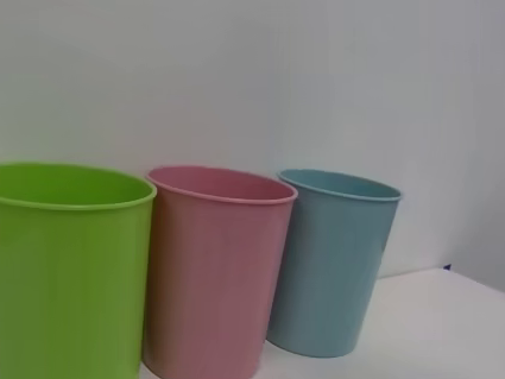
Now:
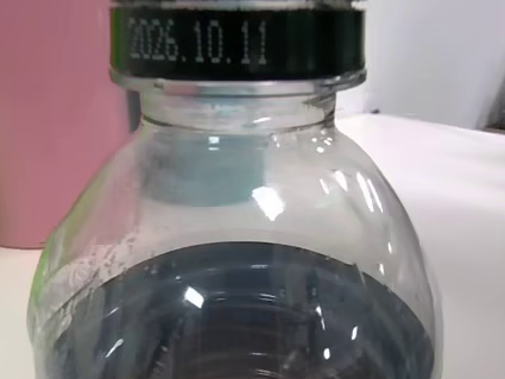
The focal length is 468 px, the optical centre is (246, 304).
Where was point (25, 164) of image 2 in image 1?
[203, 334]
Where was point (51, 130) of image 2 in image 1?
[227, 316]
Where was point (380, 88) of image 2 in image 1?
[455, 250]
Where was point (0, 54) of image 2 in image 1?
[212, 270]
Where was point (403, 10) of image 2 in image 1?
[484, 193]
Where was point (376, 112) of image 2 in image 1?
[448, 267]
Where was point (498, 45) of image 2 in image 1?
out of view
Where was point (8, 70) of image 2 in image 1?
[213, 280]
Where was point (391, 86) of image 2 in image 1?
[464, 248]
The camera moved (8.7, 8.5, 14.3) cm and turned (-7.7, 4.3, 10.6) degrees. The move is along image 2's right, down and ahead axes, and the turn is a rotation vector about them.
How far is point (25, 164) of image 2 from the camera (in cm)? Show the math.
In image 1: (203, 334)
Lens distortion: small
Without the rotation = (203, 334) rotated by (7.7, -4.3, -10.6) degrees = (168, 282)
Parallax in x = 168 − 25 = 143 px
Pixels from centre = 168 − 246 = -78 px
Depth = (focal length × move right − pixels from centre × move ahead) ÷ parallax = (468 × 8.7 − (-78) × 14.3) ÷ 143 = (4071.6 − (-1115.4)) ÷ 143 = 5187 ÷ 143 = 36.3 cm
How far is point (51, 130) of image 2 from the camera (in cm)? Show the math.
In image 1: (227, 316)
Lens distortion: small
Without the rotation = (227, 316) rotated by (7.7, -4.3, -10.6) degrees = (188, 260)
Parallax in x = 188 − 51 = 137 px
Pixels from centre = 188 − 246 = -58 px
Depth = (focal length × move right − pixels from centre × move ahead) ÷ parallax = (468 × 8.7 − (-58) × 14.3) ÷ 137 = (4071.6 − (-829.4)) ÷ 137 = 4901 ÷ 137 = 35.8 cm
